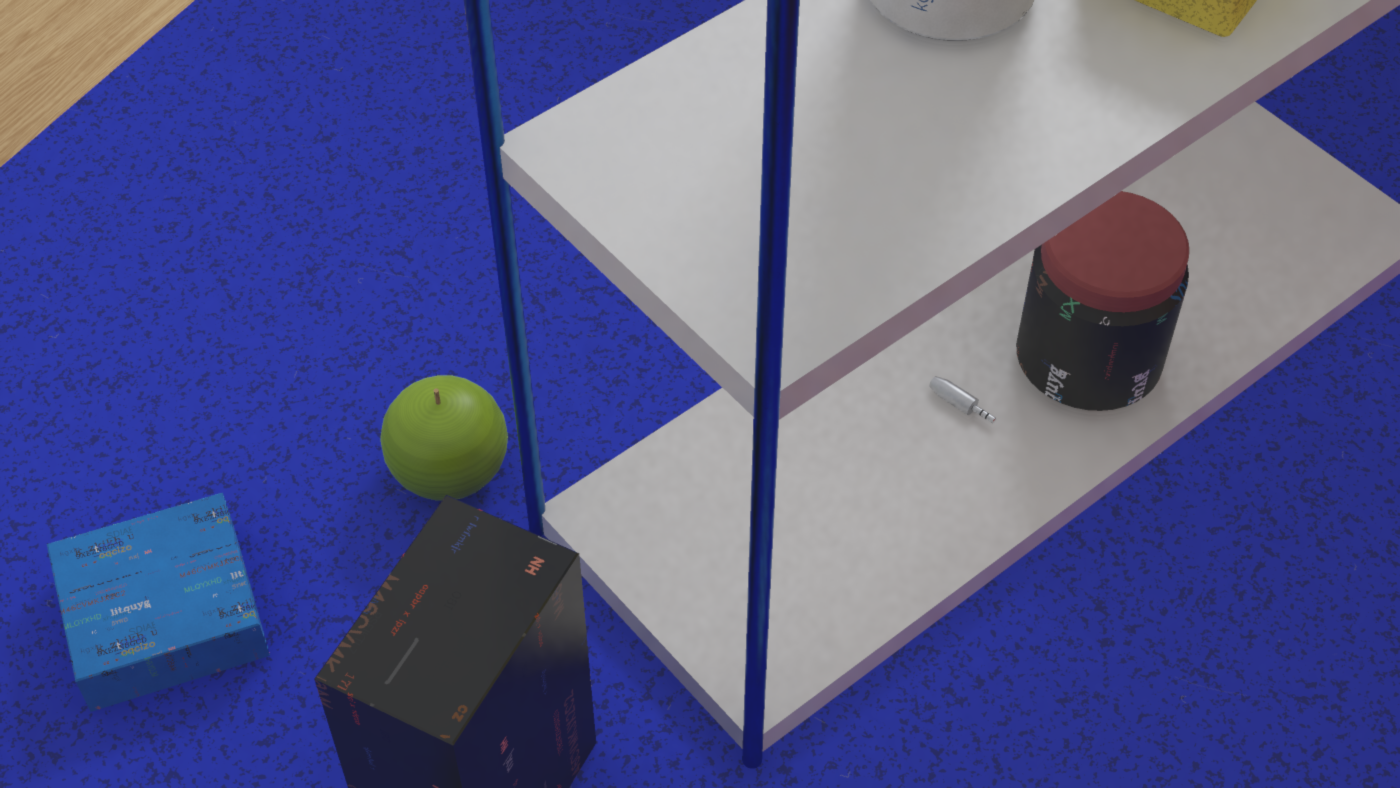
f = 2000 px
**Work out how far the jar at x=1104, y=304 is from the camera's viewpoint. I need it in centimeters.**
Looks like 97.8 centimetres.

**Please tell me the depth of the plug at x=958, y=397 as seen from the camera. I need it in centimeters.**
Close to 104.0 centimetres.

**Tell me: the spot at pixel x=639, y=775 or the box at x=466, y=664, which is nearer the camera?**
the box at x=466, y=664

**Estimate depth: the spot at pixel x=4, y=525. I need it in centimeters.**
102.5 centimetres or so.

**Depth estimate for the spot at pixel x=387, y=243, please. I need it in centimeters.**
114.2 centimetres or so.

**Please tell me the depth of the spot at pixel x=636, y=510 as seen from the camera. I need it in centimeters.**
It's roughly 100.8 centimetres from the lens.

